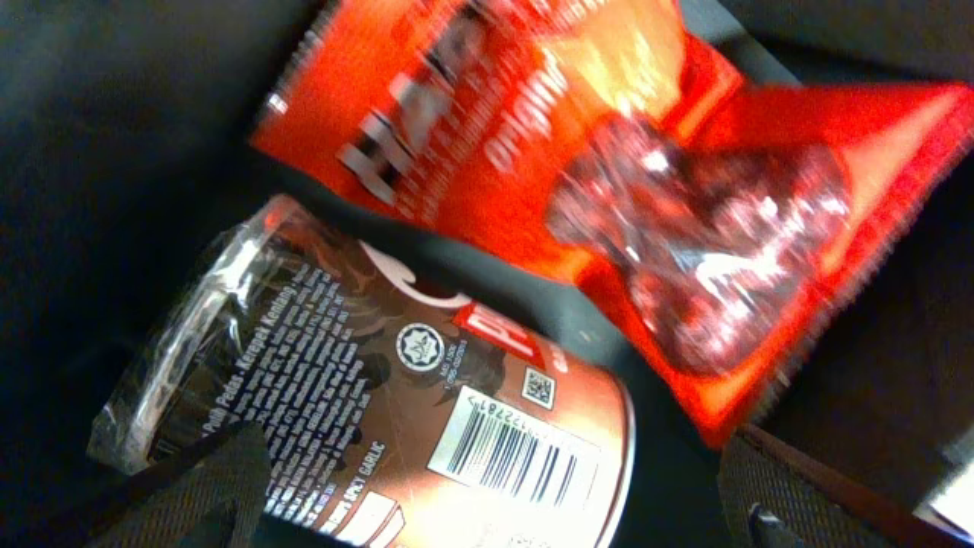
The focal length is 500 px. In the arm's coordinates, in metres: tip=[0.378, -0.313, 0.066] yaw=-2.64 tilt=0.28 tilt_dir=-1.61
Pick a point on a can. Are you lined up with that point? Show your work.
Can: pixel (448, 433)
Spot straight below the gripper: (477, 419)
Gap right in the image ≈ -0.006 m
Gap up in the image ≈ -0.003 m
Image right, in the arm's axes = (cos(yaw), sin(yaw)) = (cos(-2.64), sin(-2.64)) = (-0.877, -0.481)
Image up, in the arm's axes = (-sin(yaw), cos(yaw)) = (0.481, -0.877)
Move = gap right * image right + gap up * image up = -0.006 * (-0.877, -0.481) + (-0.003) * (0.481, -0.877) = (0.004, 0.006) m
Goal = tip + move = (0.378, -0.313) + (0.004, 0.006) = (0.382, -0.307) m
Length of the move = sqrt(0.004^2 + 0.006^2) = 0.007 m
Lined up (within 0.02 m)? 0.007 < 0.02, so yes
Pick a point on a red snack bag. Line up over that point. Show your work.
Red snack bag: pixel (539, 127)
Spot straight below the gripper: (477, 419)
Gap right in the image ≈ 0.015 m
Gap up in the image ≈ 0.061 m
Image right, in the arm's axes = (cos(yaw), sin(yaw)) = (cos(-2.64), sin(-2.64)) = (-0.877, -0.481)
Image up, in the arm's axes = (-sin(yaw), cos(yaw)) = (0.481, -0.877)
Move = gap right * image right + gap up * image up = 0.015 * (-0.877, -0.481) + 0.061 * (0.481, -0.877) = (0.016, -0.061) m
Goal = tip + move = (0.378, -0.313) + (0.016, -0.061) = (0.394, -0.374) m
Length of the move = sqrt(0.016^2 + (-0.061)^2) = 0.063 m
Lined up before moving (within 0.02 m)? 0.063 >= 0.02, so no
